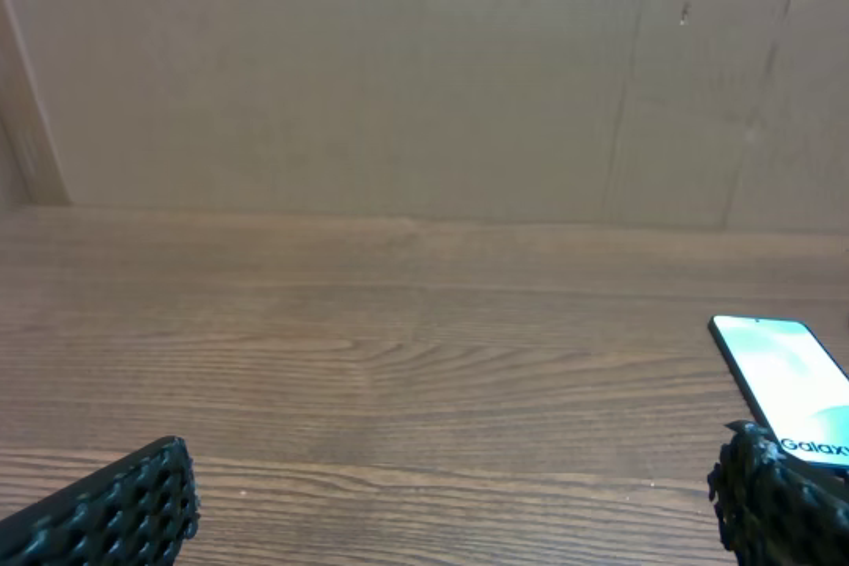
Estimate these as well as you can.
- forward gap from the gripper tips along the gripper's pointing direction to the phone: 19.9 cm
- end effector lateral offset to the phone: right by 24.6 cm
